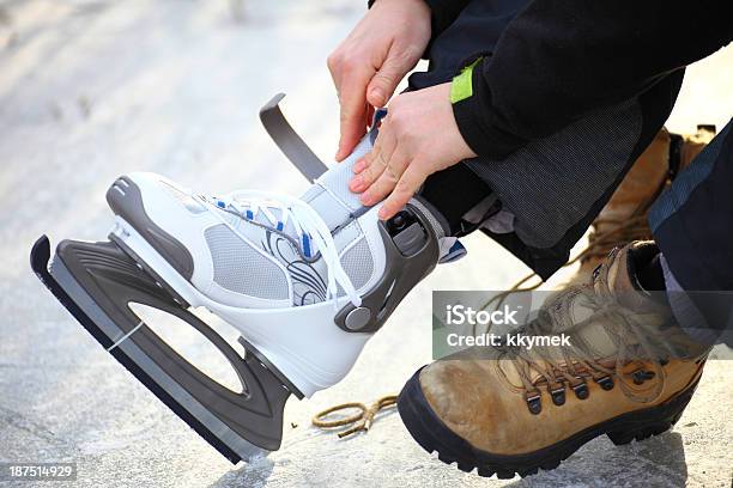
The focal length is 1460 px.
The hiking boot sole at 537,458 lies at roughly 1.31 metres from the camera.
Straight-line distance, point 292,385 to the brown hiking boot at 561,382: 0.25 metres.
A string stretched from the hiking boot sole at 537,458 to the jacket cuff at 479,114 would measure 0.31 metres.
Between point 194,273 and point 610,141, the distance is 0.39 metres.
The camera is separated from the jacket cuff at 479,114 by 1.26 metres.
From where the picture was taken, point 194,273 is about 1.33 metres away.
